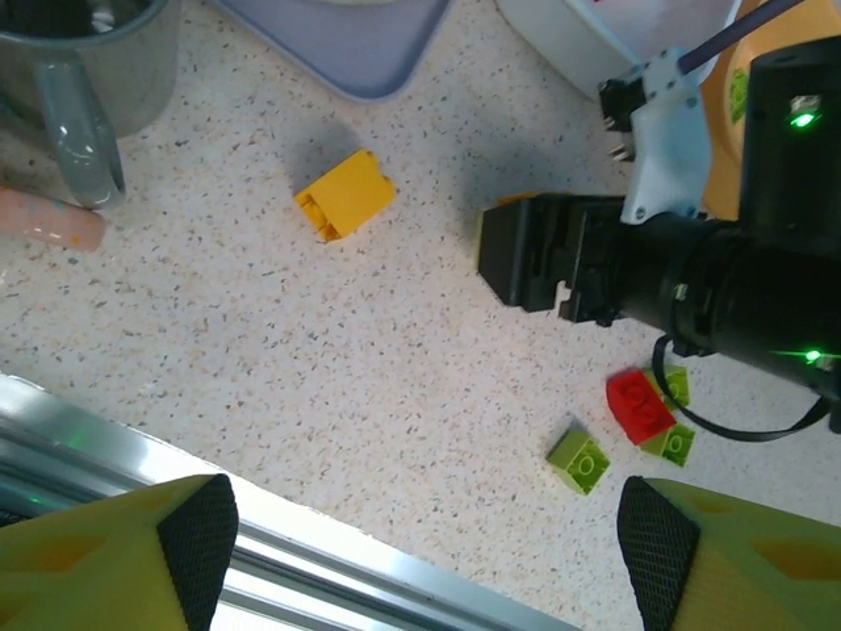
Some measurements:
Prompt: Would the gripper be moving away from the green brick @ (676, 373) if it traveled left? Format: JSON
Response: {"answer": true}

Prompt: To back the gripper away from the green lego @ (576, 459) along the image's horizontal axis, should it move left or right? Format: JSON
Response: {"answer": "left"}

